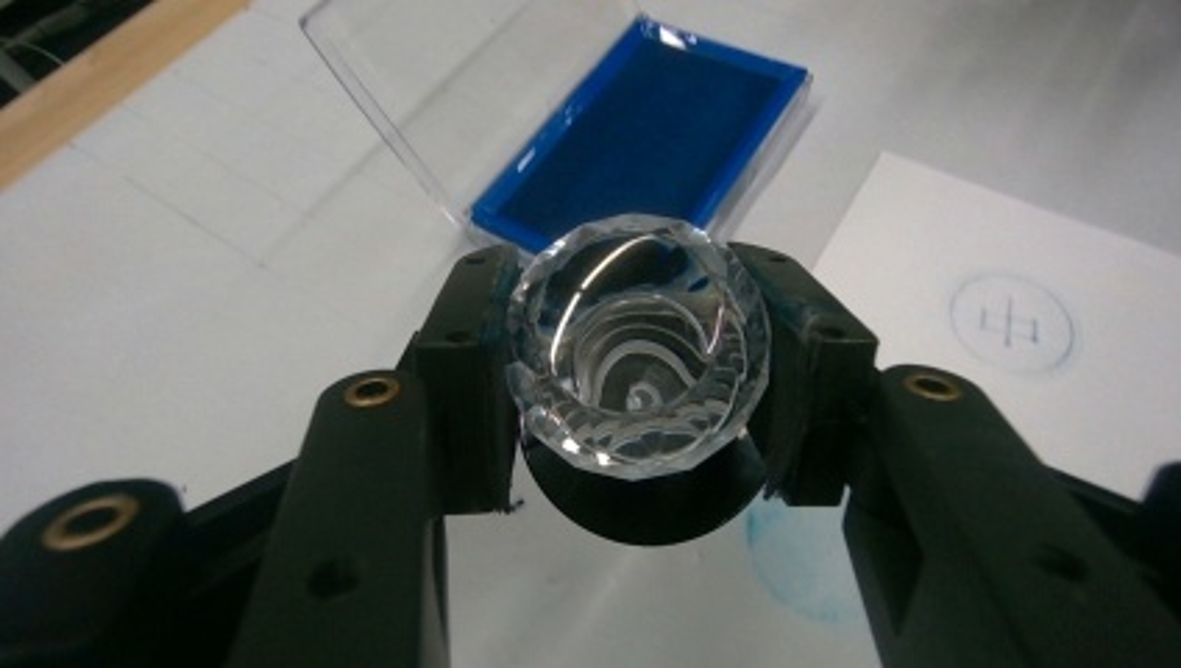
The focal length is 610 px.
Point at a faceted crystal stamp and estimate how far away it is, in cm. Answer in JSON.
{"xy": [636, 360], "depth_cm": 9.8}
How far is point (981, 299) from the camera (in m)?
0.21
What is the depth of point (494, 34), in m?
0.31
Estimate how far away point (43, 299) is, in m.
0.26
